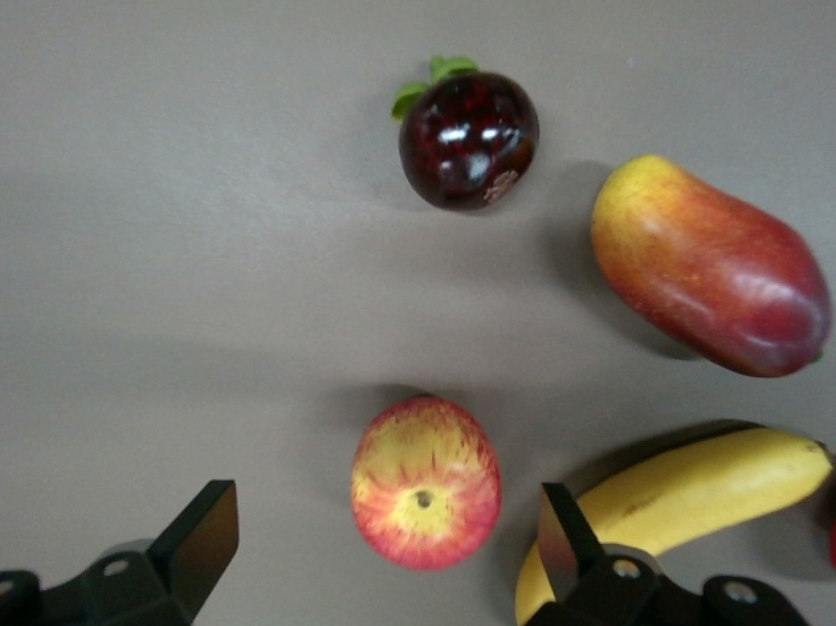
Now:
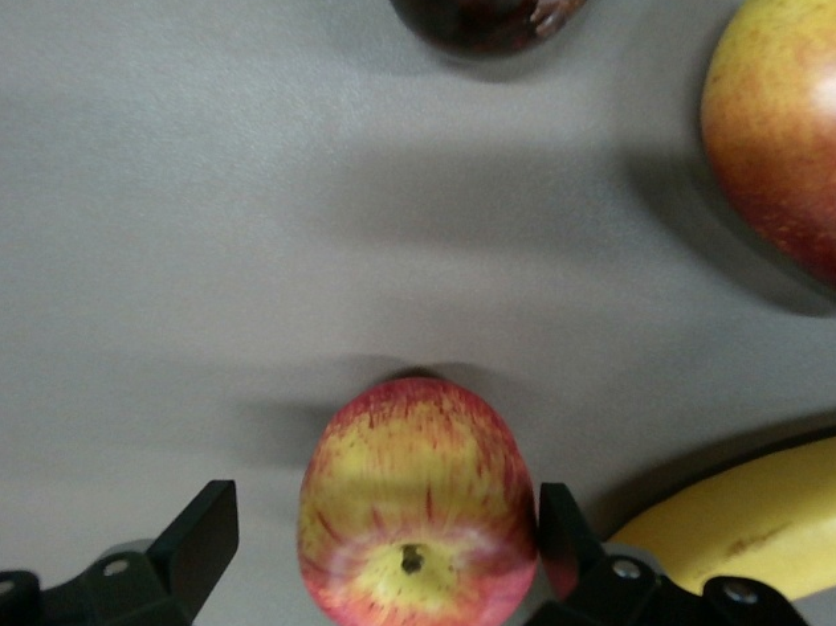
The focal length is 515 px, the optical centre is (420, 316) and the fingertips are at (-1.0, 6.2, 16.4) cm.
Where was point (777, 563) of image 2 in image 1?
[655, 519]
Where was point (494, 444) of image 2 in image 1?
[472, 432]
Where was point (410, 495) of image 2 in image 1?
[422, 457]
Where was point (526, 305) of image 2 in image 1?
[493, 350]
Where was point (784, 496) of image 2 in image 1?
[662, 476]
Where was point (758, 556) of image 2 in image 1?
[643, 514]
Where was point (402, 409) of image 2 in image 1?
[415, 412]
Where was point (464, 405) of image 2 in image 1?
[453, 411]
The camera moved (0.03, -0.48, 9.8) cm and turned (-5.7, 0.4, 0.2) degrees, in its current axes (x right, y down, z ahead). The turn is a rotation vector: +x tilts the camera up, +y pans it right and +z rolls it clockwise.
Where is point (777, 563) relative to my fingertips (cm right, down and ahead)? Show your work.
In image 1: (655, 519)
Lens distortion: small
Without the rotation = (655, 519) rotated by (5.7, -0.4, -0.2) degrees = (644, 461)
Parallax in x = 644 − 777 = -133 px
Pixels from centre = 644 − 420 = 224 px
Depth = (focal length × move right − pixels from centre × move ahead) / parallax = (515 × 0.03 − 224 × 9.8) / (-133) = (15.45 − 2195.2) / (-133) = -2179.75 / (-133) = 16.4 cm
Right of the camera = (x − centre x) × depth / focal length = (777 − 420) × 16.4 / 515 = 11.4 cm
Down from the camera = (y − centre y) × depth / focal length = (563 − 316) × 16.4 / 515 = 7.9 cm
Offset = (right, down, depth) − fingertips = (11.4, 7.9, 16.4) − (-1.0, 6.2, 16.4) = (12.4, 1.7, 0.0) cm
Is that point where the fingertips would close? no
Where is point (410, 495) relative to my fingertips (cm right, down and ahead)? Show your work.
In image 1: (422, 457)
Lens distortion: small
Without the rotation = (422, 457) rotated by (5.7, -0.4, -0.2) degrees = (419, 403)
Parallax in y = 403 − 495 = -92 px
Pixels from centre = 403 − 316 = 87 px
Depth = (focal length × move down − pixels from centre × move ahead) / parallax = (515 × (-0.48) − 87 × 9.8) / (-92) = (-247.2 − 852.6) / (-92) = -1099.8 / (-92) = 12.0 cm
Right of the camera = (x − centre x) × depth / focal length = (410 − 420) × 12.0 / 515 = -0.2 cm
Down from the camera = (y − centre y) × depth / focal length = (495 − 316) × 12.0 / 515 = 4.2 cm
Offset = (right, down, depth) − fingertips = (-0.2, 4.2, 12.0) − (-1.0, 6.2, 16.4) = (0.8, -2.0, -4.4) cm
Is that point where the fingertips would close? no
